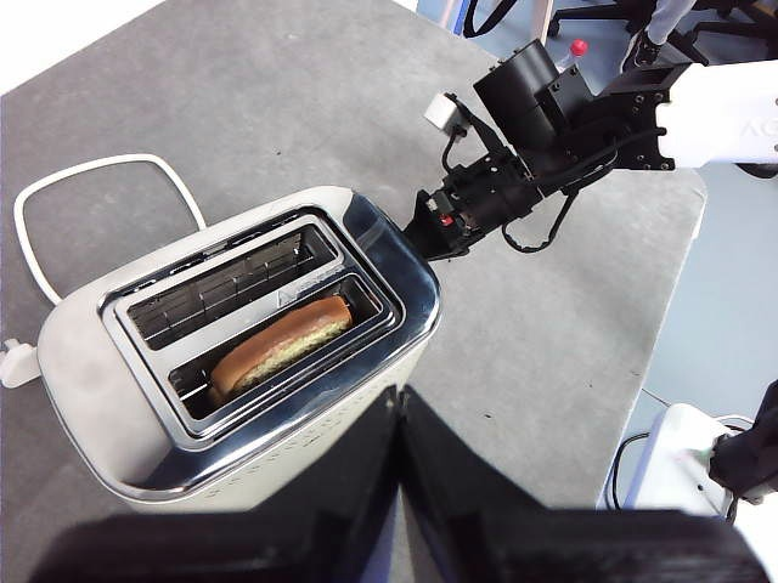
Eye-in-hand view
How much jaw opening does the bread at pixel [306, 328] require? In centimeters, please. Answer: 2.9 cm
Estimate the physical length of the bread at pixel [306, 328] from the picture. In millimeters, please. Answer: 101 mm
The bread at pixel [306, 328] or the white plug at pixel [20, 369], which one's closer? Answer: the bread
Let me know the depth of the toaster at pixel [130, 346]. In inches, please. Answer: 13.3 in
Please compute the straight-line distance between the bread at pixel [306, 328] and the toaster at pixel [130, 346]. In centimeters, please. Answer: 10.7 cm
